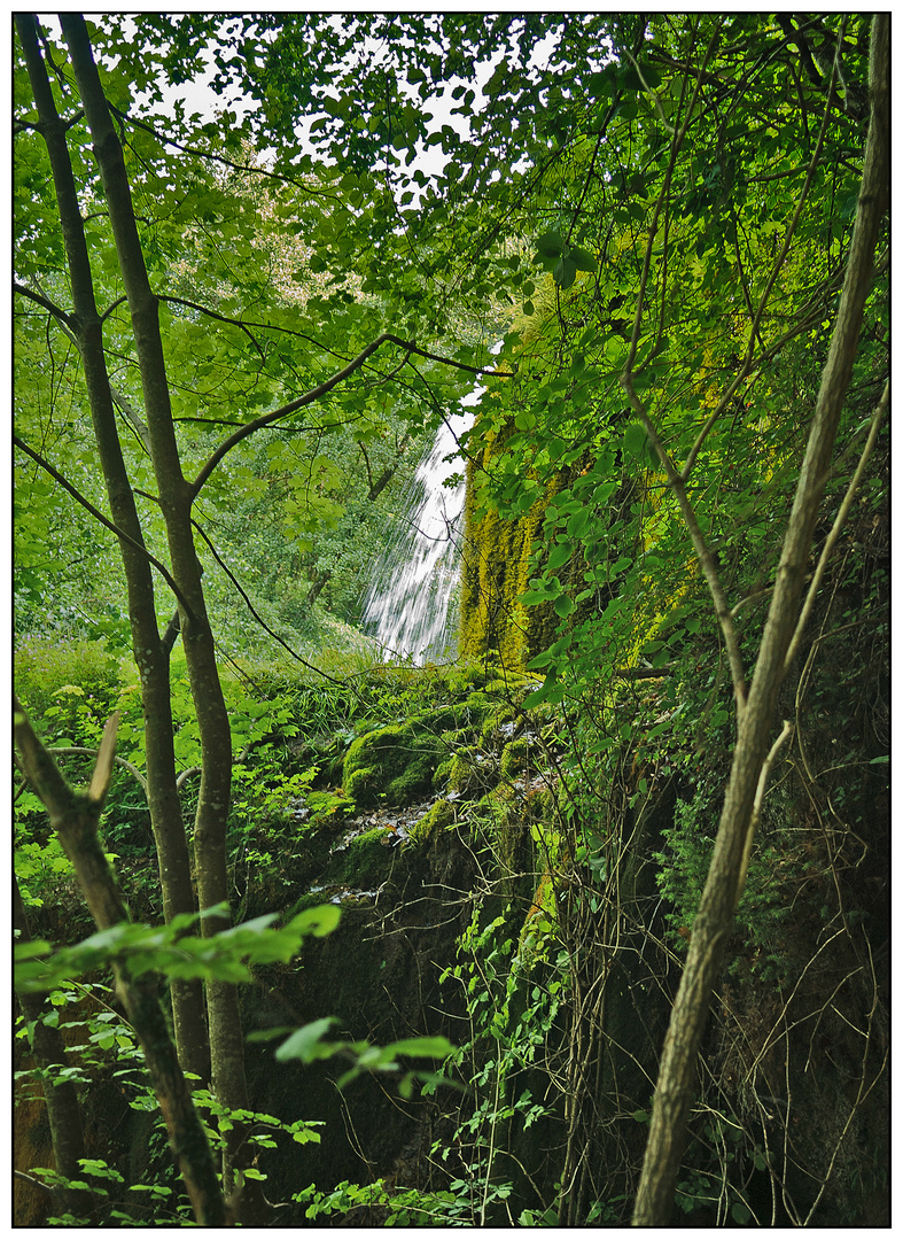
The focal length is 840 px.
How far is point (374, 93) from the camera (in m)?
3.660
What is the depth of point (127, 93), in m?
3.926
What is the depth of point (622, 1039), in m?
3.798
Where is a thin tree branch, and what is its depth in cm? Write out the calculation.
Location: (324, 392)
Endpoints: (189, 489), (514, 372)
Size in pixels = √((514 - 189)² + (489 - 372)²) = 345 px
True size ≈ 118.9 cm
Depth = focal length × true size / size in pixels = 840 × 118.9 / 345 = 289.5 cm
